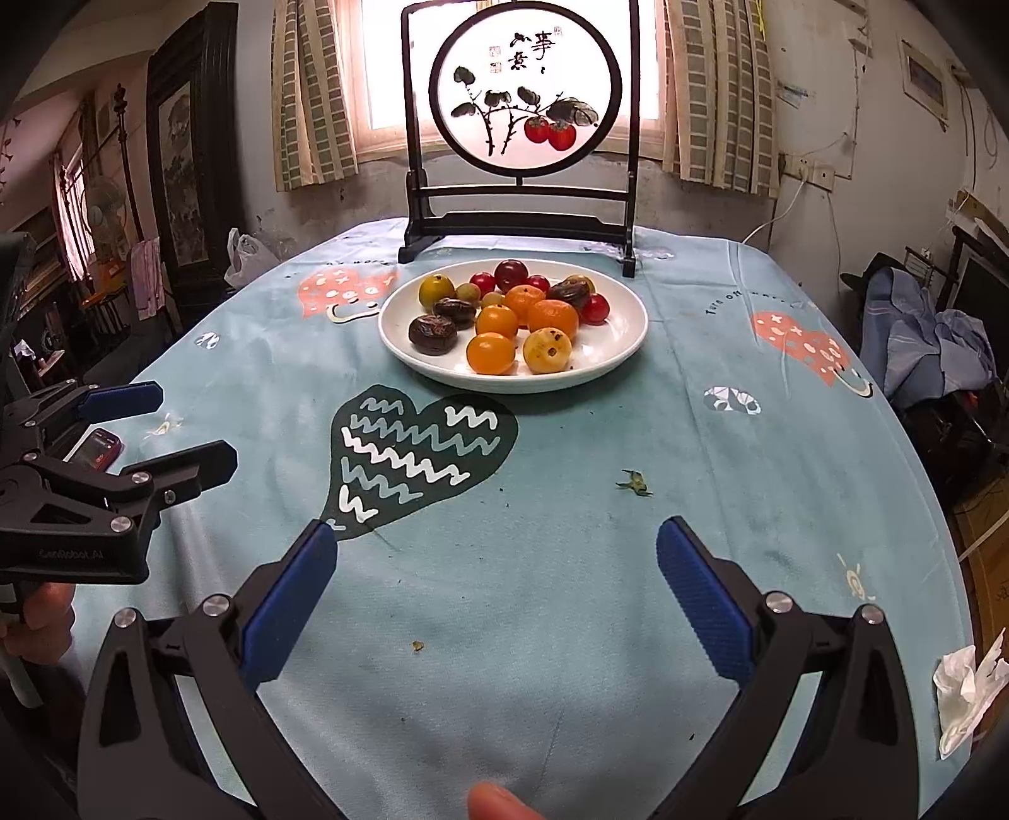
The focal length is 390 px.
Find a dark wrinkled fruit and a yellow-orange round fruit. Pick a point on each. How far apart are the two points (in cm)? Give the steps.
Dark wrinkled fruit: at (432, 334), depth ≈ 32.9 cm
Yellow-orange round fruit: at (489, 351), depth ≈ 29.6 cm
Difference across the image ≈ 5.4 cm
Depth difference = 32.9 - 29.6 = 3.3 cm
Distance = √(difference across the image² + depth difference²) = √(5.4² + 3.3²) = 6.3 cm
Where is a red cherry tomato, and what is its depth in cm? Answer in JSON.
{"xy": [597, 308], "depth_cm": 36.0}
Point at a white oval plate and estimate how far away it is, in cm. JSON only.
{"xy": [607, 345], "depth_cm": 34.4}
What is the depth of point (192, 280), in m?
1.306
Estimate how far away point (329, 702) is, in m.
0.134
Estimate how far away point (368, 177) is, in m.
1.139
